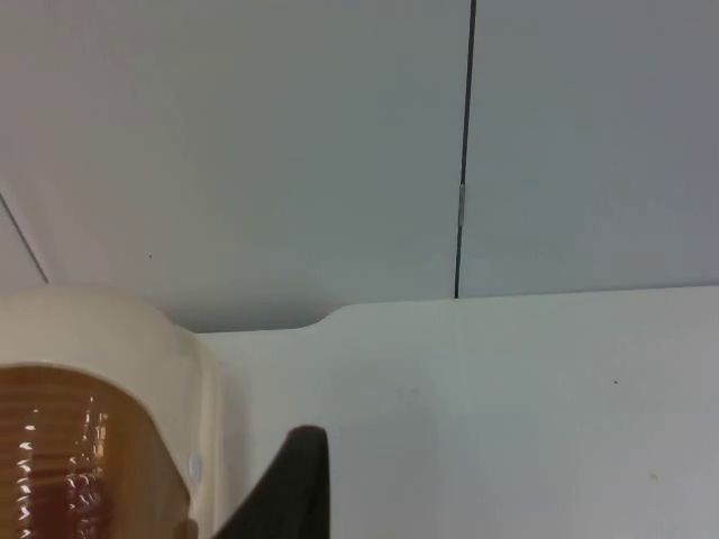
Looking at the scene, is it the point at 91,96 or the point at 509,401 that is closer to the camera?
the point at 91,96

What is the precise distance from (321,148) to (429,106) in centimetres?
9.3

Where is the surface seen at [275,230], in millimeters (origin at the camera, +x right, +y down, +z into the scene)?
(-75, -53, 621)

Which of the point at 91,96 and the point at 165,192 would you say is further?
the point at 165,192

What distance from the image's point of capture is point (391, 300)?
0.692 metres

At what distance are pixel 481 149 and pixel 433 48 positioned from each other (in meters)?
0.100

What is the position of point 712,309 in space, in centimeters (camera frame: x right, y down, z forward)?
(33.7, 1.9, 65.8)

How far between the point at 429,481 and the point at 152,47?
1.271 feet

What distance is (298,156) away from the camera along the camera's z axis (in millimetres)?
560

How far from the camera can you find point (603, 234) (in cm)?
62.9

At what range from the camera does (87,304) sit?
381mm

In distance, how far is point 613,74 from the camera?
1.667 feet

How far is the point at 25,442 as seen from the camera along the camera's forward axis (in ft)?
1.089

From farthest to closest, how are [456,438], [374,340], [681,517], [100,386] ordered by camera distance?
1. [374,340]
2. [456,438]
3. [681,517]
4. [100,386]

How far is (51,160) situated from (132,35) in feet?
0.467

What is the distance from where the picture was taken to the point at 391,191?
0.587m

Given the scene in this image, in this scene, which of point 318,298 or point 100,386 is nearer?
point 100,386

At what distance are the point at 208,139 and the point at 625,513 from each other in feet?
1.415

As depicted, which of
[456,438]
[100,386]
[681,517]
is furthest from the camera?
[456,438]

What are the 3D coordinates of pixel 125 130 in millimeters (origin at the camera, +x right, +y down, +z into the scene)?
(-183, -125, 542)

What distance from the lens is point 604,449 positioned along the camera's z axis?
21.96 inches

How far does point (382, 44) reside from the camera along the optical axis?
48.7 cm

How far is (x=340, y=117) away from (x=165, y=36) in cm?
13.8
